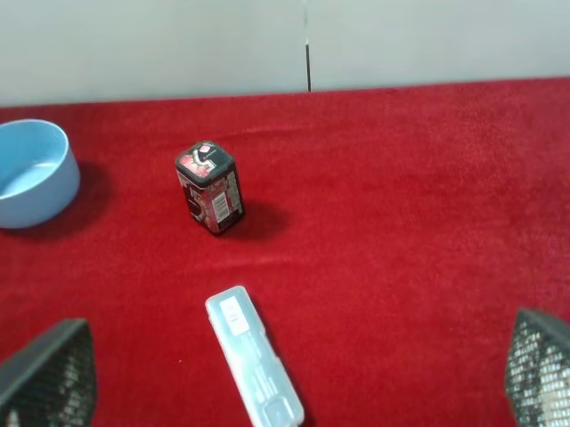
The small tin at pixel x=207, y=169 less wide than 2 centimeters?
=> No
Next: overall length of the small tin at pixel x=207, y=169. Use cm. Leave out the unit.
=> 8.3
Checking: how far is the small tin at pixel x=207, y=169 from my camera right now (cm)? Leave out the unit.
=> 46.5
